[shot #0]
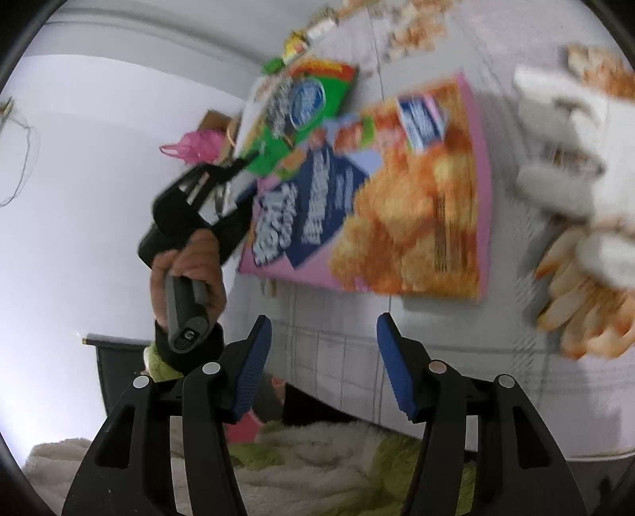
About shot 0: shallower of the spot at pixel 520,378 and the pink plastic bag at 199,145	the spot at pixel 520,378
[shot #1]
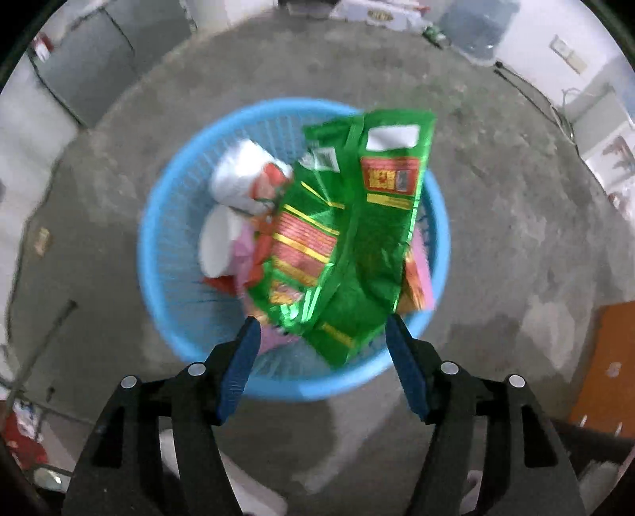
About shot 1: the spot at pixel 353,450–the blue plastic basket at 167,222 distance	40.4 cm
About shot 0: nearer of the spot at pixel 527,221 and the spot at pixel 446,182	the spot at pixel 527,221
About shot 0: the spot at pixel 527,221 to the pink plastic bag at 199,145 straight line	140.0 cm
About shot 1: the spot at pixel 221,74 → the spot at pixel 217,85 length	5.0 cm
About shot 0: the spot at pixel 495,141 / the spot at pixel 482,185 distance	2.8 cm
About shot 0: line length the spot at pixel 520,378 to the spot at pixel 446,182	10.6 cm
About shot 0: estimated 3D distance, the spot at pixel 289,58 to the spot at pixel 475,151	42.3 cm
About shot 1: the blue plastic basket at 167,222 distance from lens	18.2 cm
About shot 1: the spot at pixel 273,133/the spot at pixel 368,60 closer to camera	the spot at pixel 273,133
